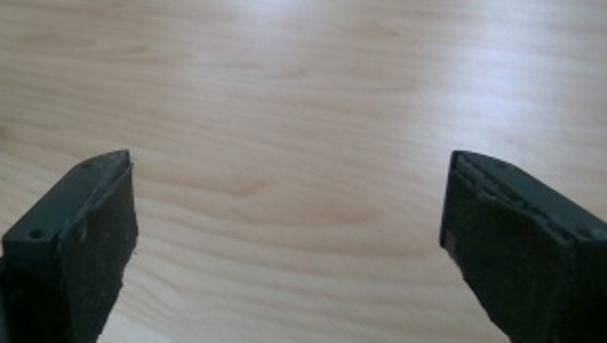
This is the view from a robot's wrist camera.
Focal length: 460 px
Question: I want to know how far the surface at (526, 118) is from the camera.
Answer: 24.7 centimeters

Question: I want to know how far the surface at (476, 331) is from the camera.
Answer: 16.5 centimeters

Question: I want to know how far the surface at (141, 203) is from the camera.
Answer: 20.7 centimeters

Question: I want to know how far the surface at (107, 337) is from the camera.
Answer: 16.1 centimeters

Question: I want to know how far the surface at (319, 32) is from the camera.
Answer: 32.1 centimeters

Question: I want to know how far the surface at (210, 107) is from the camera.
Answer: 26.0 centimeters

